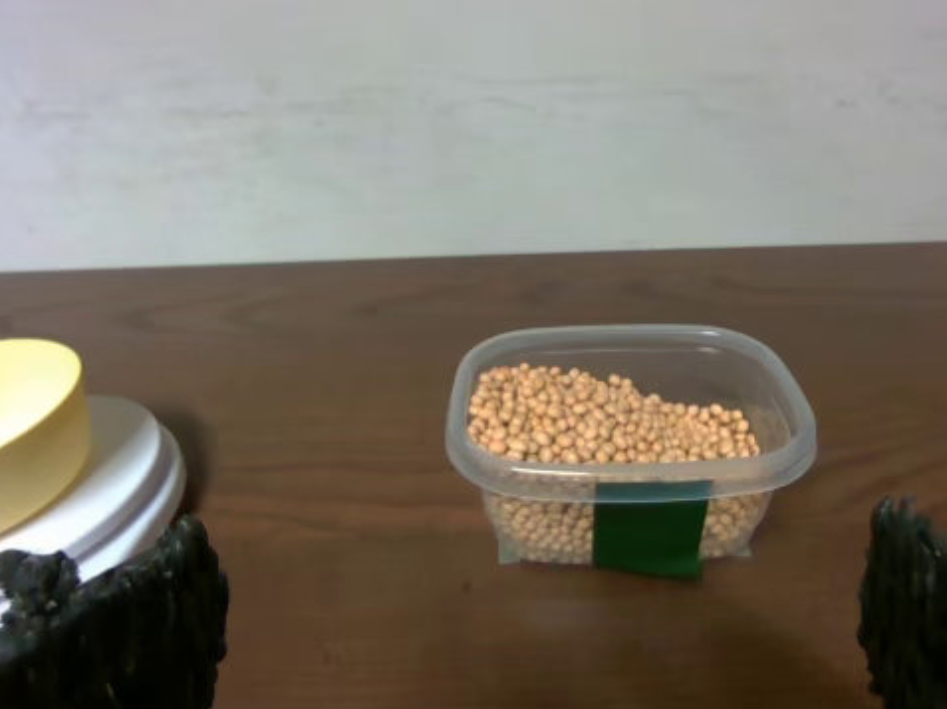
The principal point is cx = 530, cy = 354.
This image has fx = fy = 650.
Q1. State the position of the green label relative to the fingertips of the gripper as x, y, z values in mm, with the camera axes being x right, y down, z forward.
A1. [49, 37, 171]

